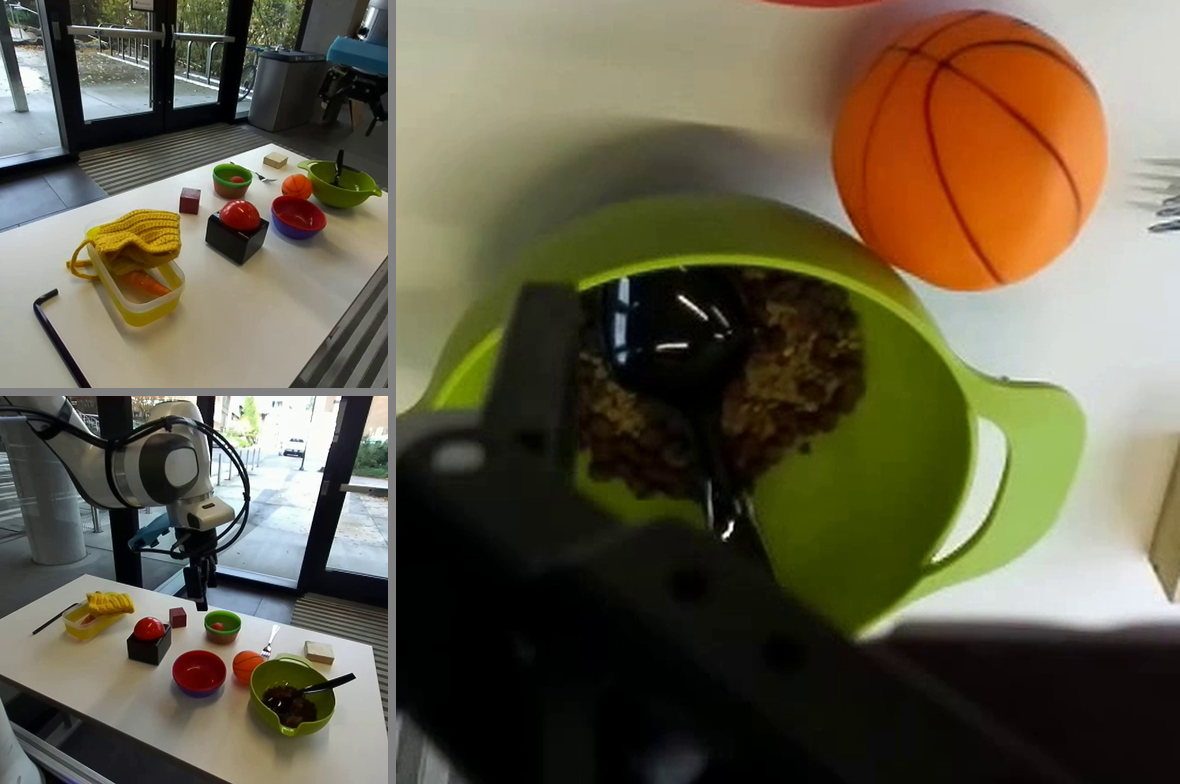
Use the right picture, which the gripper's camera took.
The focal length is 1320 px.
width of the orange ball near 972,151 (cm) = 8.6
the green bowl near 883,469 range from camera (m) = 0.486
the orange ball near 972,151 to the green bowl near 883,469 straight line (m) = 0.149
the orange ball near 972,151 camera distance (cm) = 39.1
